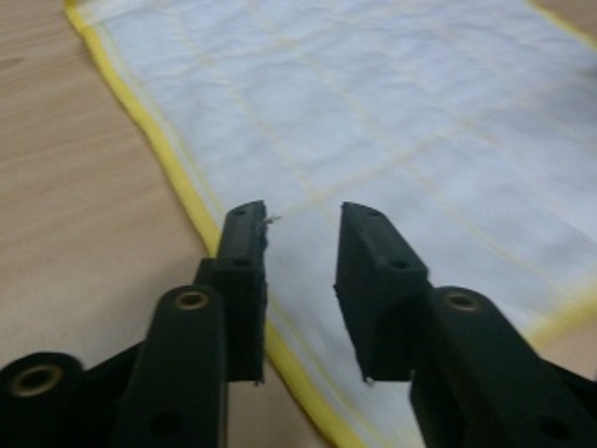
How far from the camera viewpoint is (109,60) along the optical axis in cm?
19.0

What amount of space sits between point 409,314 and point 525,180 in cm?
14.3

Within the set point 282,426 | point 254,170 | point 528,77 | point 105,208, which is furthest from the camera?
point 528,77

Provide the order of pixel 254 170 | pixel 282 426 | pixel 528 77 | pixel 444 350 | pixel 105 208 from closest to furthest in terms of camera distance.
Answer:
pixel 444 350, pixel 282 426, pixel 105 208, pixel 254 170, pixel 528 77

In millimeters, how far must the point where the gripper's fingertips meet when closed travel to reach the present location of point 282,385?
45

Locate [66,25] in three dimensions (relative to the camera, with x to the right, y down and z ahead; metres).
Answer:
(-0.122, -0.105, 0.201)

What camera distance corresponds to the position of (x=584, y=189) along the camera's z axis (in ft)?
0.630

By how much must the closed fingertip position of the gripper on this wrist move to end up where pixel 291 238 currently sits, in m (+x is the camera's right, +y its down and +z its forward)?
(-0.003, -0.001, 0.040)

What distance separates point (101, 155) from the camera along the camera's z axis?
0.160 metres

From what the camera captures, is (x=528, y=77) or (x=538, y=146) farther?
(x=528, y=77)

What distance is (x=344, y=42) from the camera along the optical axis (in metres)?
0.226

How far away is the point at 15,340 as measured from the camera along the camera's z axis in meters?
0.117

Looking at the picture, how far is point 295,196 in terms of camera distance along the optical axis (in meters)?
0.164

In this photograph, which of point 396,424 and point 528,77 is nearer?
point 396,424

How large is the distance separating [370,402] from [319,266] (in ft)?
0.157

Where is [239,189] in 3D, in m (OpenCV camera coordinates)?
(-0.024, -0.014, 0.161)

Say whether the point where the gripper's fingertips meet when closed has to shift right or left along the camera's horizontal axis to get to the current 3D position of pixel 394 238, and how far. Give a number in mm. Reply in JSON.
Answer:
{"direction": "right", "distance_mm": 19}

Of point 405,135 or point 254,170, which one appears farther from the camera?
point 405,135

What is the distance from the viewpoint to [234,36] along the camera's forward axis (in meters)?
0.215

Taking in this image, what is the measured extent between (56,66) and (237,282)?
0.566ft

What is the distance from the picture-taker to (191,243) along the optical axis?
5.70 inches

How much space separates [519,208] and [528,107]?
0.070m

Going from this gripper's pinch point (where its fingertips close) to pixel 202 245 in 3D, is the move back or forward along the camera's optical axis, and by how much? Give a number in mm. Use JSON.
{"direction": "forward", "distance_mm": 32}

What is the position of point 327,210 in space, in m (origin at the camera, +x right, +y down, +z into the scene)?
(0.011, -0.006, 0.163)

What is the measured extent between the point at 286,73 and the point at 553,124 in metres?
0.136

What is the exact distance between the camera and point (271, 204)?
16.0 cm
